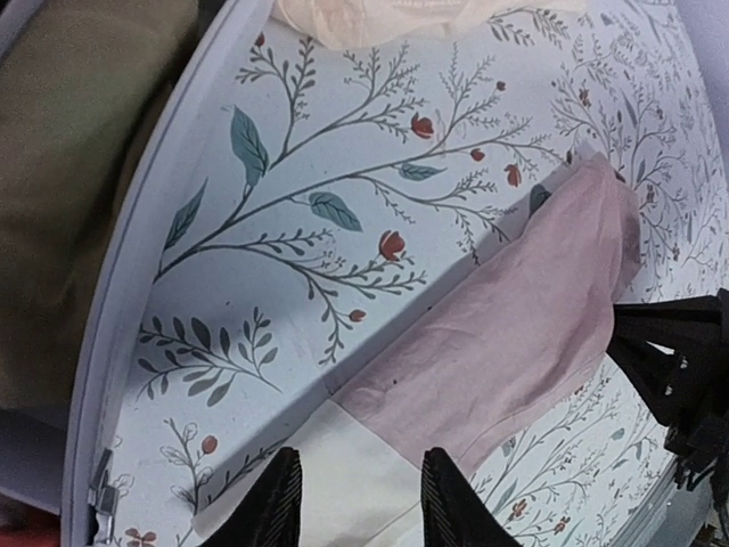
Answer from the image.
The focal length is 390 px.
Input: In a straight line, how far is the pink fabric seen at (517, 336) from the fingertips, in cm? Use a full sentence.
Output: The straight-line distance between the gripper tips and the pink fabric seen at (517, 336) is 10.7 centimeters.
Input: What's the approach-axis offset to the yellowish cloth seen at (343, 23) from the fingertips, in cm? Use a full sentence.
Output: The yellowish cloth seen at (343, 23) lies ahead of the gripper tips, along the gripper axis, by 8.6 centimeters.
